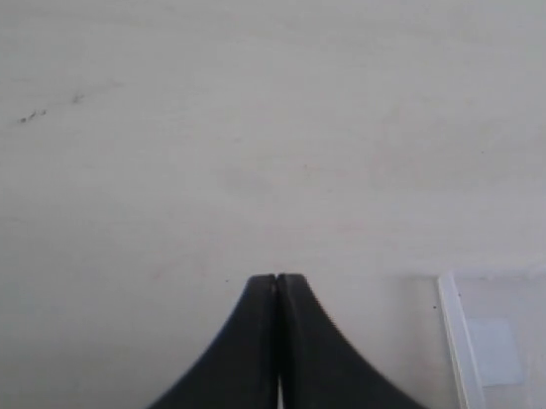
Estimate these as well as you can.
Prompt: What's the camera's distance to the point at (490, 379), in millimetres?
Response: 247 millimetres

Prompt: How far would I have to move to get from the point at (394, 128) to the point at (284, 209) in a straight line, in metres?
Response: 0.091 metres

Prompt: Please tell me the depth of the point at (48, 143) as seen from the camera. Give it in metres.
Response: 0.254 metres

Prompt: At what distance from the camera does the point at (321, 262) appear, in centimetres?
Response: 25.5 centimetres

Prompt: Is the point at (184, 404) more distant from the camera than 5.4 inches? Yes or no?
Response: No

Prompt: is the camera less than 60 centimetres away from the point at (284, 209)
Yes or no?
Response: Yes

